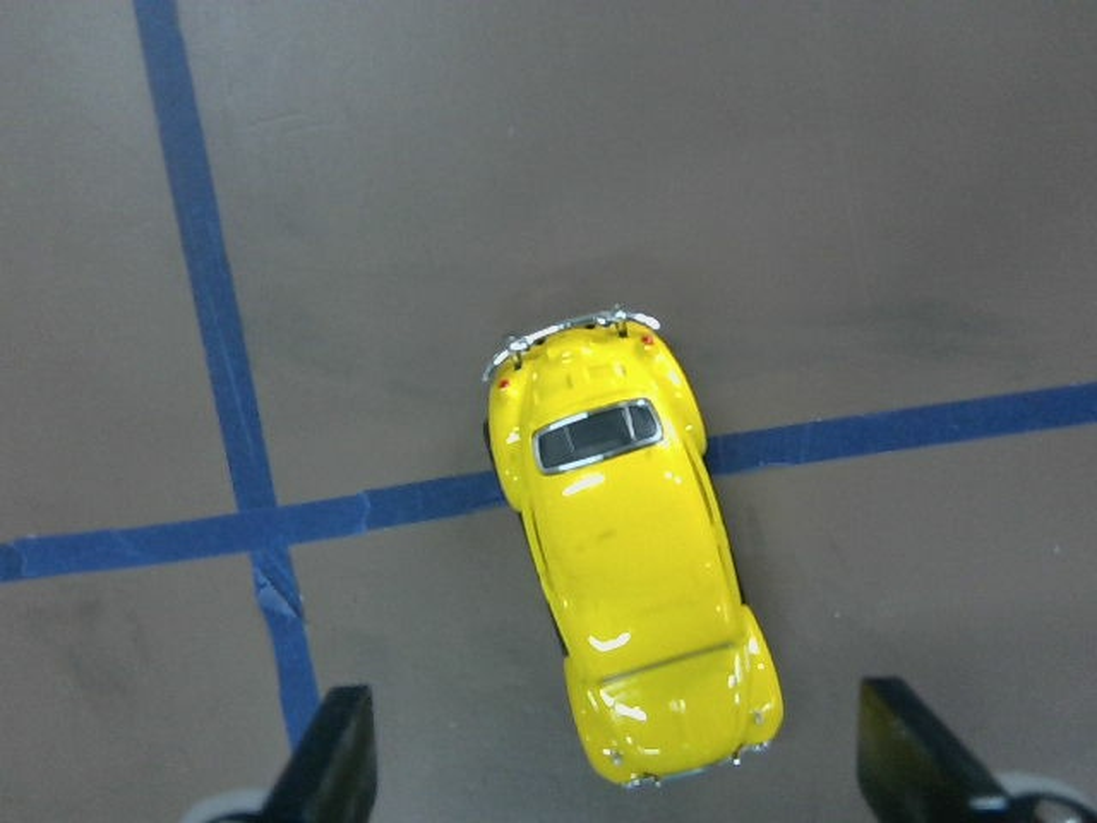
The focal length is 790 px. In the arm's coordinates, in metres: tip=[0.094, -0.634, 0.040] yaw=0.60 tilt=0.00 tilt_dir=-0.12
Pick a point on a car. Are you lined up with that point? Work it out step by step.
Car: pixel (592, 429)
Where the gripper would land: (610, 694)
Offset right in the picture ≈ -0.002 m
Offset up in the picture ≈ 0.055 m
Picture right, in the arm's axes = (cos(yaw), sin(yaw)) = (cos(0.60), sin(0.60)) = (0.825, 0.565)
Picture up, in the arm's axes = (-sin(yaw), cos(yaw)) = (-0.565, 0.825)
Move = offset right × picture right + offset up × picture up = -0.002 × (0.825, 0.565) + 0.055 × (-0.565, 0.825) = (-0.033, 0.044) m
Goal = tip + move = (0.094, -0.634) + (-0.033, 0.044) = (0.061, -0.590) m
Length of the move = √((-0.033)² + 0.044²) = 0.055 m
Lined up (within 0.02 m)? 0.055 ≥ 0.02, so no
